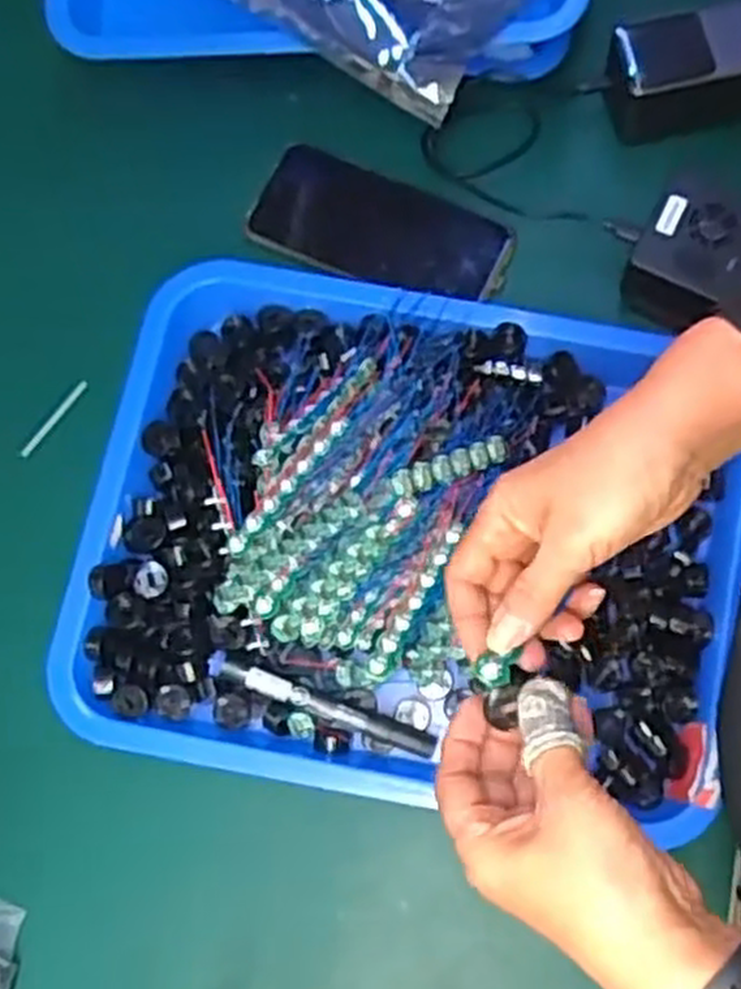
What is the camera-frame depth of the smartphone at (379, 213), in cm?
59.9
